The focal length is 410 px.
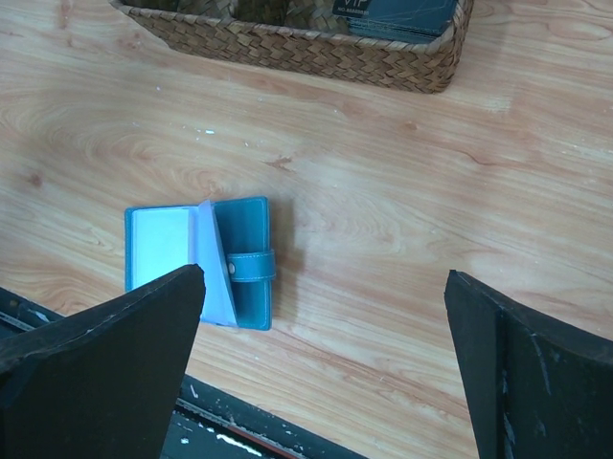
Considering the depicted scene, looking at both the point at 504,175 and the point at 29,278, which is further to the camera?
the point at 29,278

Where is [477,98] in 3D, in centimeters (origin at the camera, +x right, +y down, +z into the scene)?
(13.1, -10.1, 30.4)

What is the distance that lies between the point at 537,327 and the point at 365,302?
24.4 centimetres

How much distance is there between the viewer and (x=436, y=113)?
0.313 meters

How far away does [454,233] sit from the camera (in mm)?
306

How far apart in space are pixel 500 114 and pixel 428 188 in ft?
0.253

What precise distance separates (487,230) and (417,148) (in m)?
0.083

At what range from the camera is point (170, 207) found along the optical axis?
37.0 centimetres

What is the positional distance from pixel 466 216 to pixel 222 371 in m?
0.242

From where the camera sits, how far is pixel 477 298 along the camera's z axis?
10.9cm

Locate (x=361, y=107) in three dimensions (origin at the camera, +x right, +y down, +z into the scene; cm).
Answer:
(4.5, -9.9, 33.1)

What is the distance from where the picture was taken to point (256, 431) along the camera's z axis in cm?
35.7

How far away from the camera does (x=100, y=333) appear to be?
0.297 ft

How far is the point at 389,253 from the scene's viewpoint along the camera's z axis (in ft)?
1.053

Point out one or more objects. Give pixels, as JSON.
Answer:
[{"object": "dark card", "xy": [396, 13]}]

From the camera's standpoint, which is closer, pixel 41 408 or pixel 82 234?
pixel 41 408

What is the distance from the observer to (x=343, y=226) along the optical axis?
333 mm

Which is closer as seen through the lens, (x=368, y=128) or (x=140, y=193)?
(x=368, y=128)
